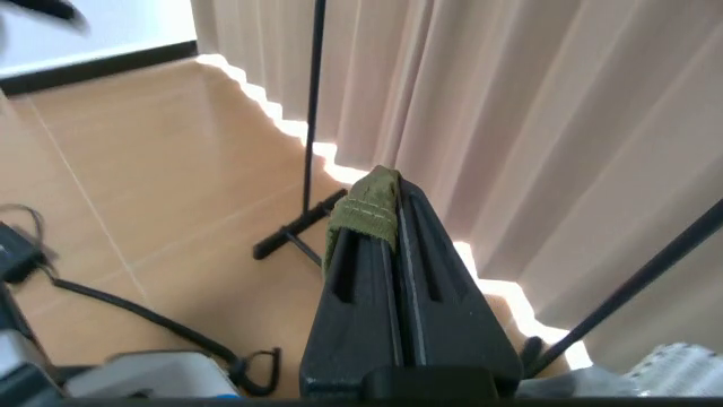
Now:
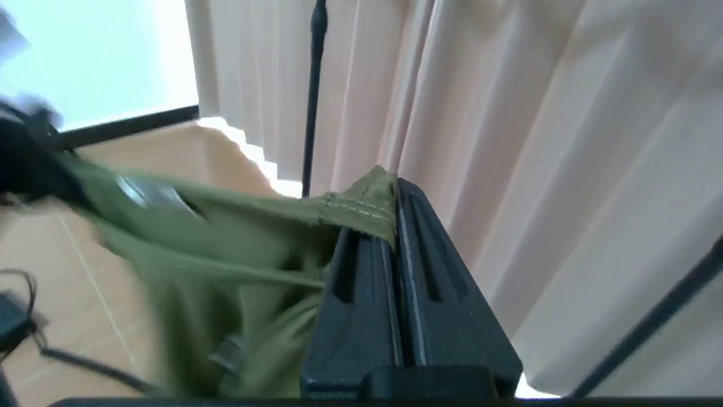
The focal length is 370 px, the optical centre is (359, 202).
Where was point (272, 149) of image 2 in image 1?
[275, 90]
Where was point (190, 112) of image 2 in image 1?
[188, 49]
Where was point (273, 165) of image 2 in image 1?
[277, 106]
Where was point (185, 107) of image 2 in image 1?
[183, 43]
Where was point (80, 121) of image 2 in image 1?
[74, 55]
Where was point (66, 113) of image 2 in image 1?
[58, 46]
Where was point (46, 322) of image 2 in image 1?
[55, 255]
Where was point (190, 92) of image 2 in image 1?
[187, 27]
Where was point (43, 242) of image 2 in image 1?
[45, 178]
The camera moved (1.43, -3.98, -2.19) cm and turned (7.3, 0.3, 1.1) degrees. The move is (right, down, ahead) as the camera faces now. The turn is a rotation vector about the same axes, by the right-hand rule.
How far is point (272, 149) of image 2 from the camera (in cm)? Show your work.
Match in image 1: (275, 90)
Lens distortion: small
Without the rotation = (275, 90) rotated by (-7.3, -0.3, -1.1) degrees = (274, 141)
Parallax in y = 141 − 149 = -8 px, too small to triangulate
Depth by eye ≈ 138.6 cm
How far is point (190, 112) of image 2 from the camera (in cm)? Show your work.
Match in image 1: (188, 49)
Lens distortion: small
Without the rotation = (188, 49) rotated by (-7.3, -0.3, -1.1) degrees = (191, 105)
Parallax in y = 105 − 112 = -7 px, too small to triangulate
Depth by eye ≈ 188.2 cm
